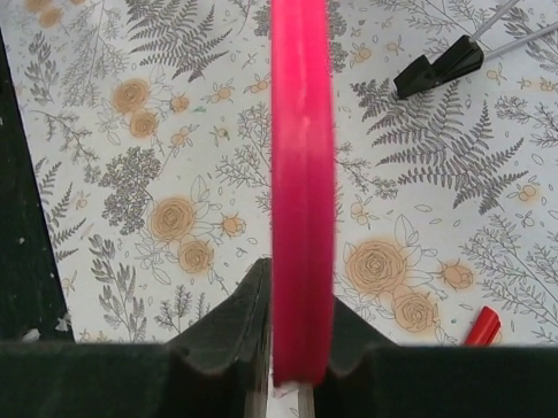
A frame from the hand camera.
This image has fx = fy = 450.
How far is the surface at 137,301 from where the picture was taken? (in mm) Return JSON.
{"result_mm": 359}
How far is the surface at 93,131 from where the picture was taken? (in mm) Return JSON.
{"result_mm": 437}
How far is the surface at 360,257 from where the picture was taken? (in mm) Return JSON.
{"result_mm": 332}
